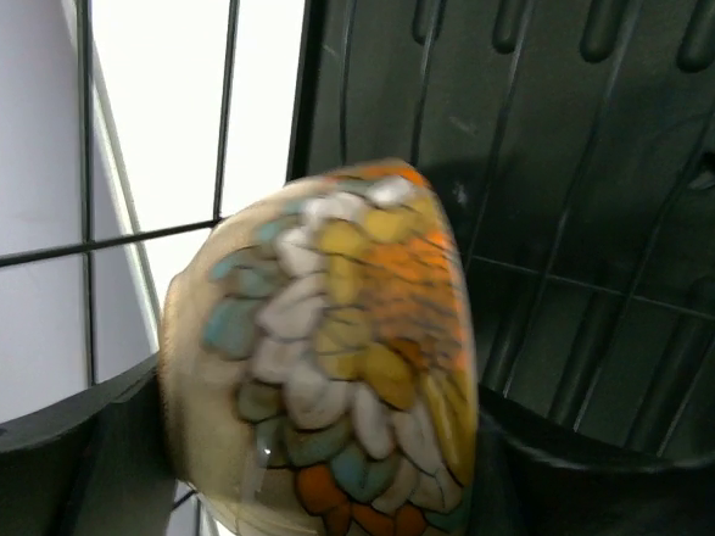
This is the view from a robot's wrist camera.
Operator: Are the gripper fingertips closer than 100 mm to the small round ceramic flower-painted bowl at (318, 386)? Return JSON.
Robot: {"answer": true}
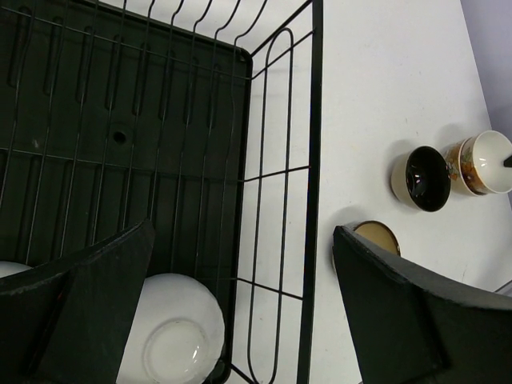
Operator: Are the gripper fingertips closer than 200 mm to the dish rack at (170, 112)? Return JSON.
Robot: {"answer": false}
